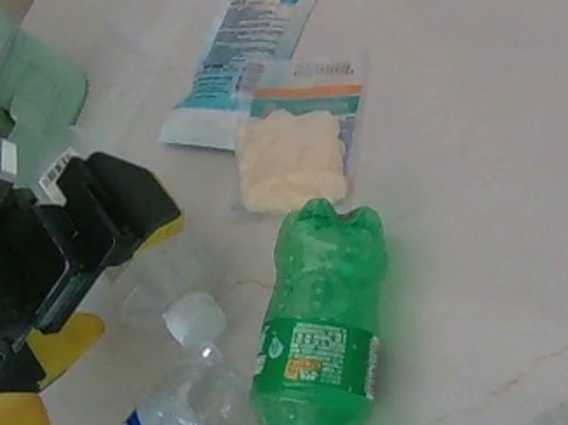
In the real world, how wide is the white cap (cm)? Roughly is fine.
Roughly 3 cm.

How far from the white cap at (196, 317) is the green bottle at (316, 364) (cm)? Roughly is fine.
Roughly 10 cm.

When you look at this picture and think about how far things are from the camera, which would you say is nearer, the white cap or the green bottle?
The green bottle.

